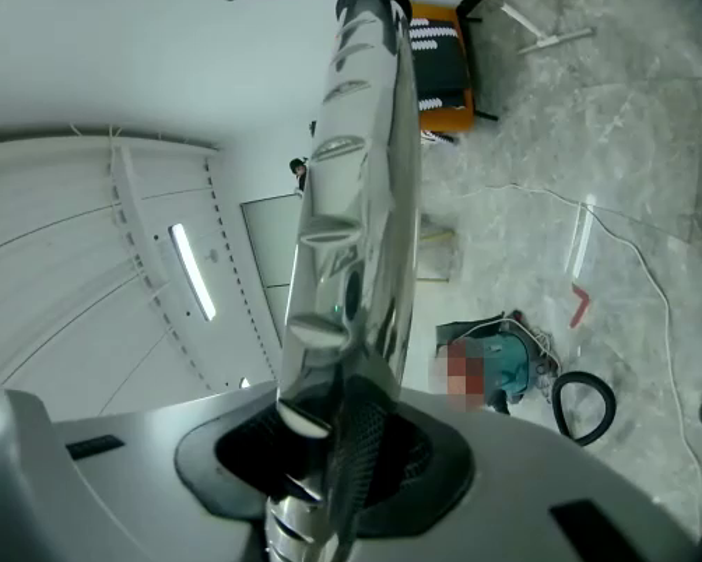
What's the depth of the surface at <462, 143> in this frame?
approx. 1.207 m
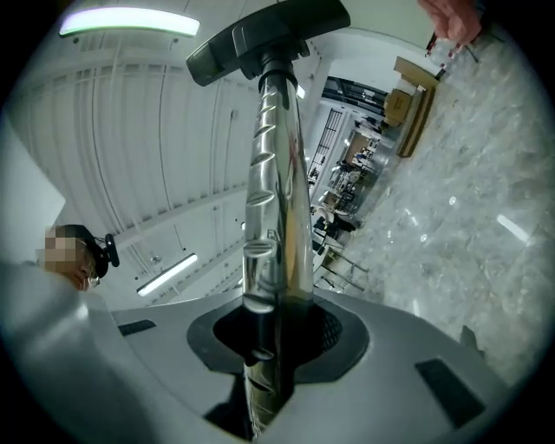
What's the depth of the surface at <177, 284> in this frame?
approx. 2.501 m
